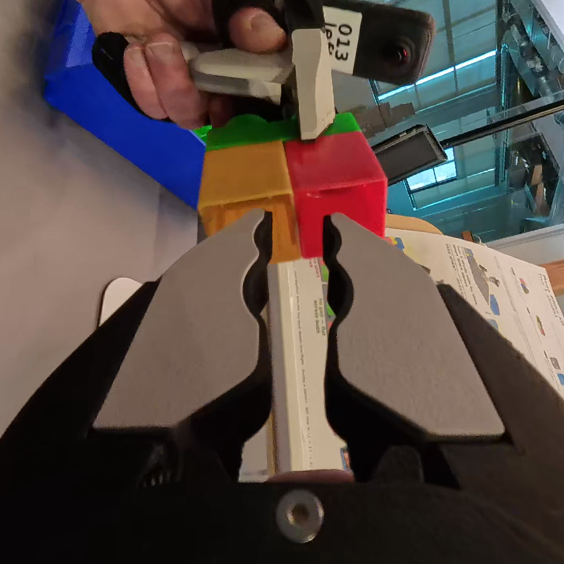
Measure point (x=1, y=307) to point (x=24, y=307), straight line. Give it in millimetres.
I'd say 17 millimetres.

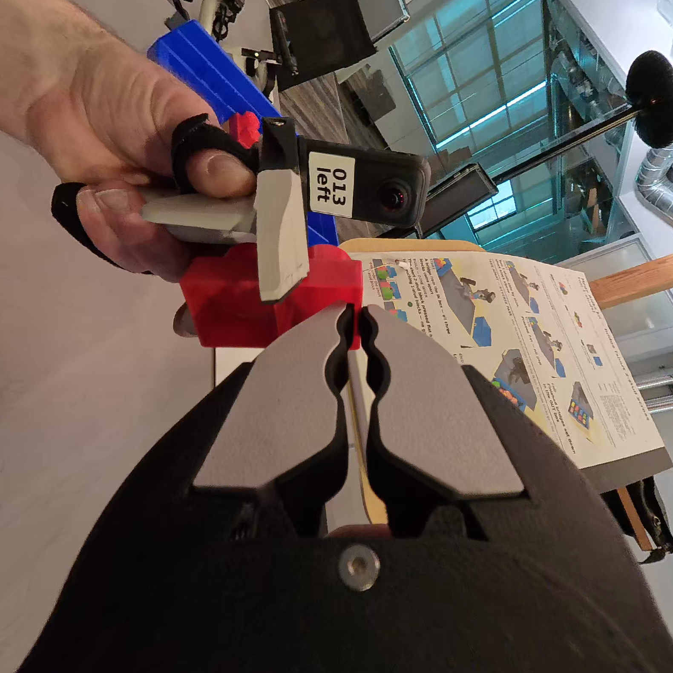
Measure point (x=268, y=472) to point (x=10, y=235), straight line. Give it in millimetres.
I'd say 348 millimetres.

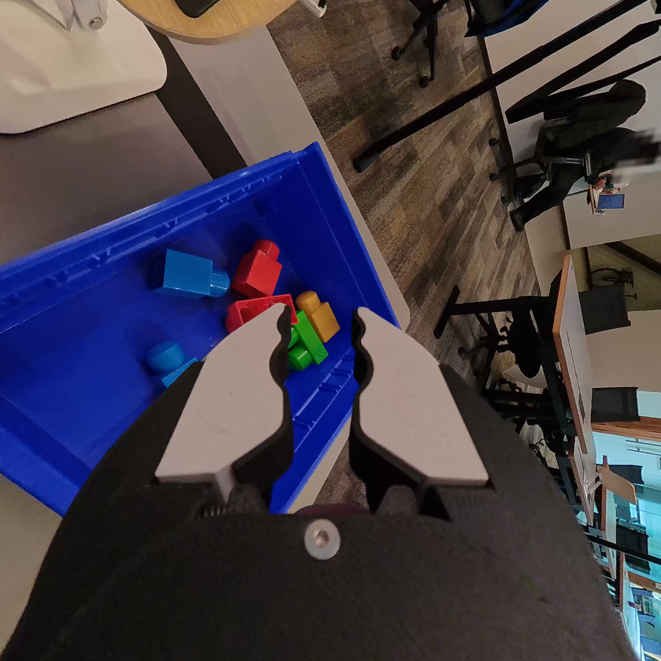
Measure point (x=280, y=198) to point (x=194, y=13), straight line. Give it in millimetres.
I'd say 192 millimetres.

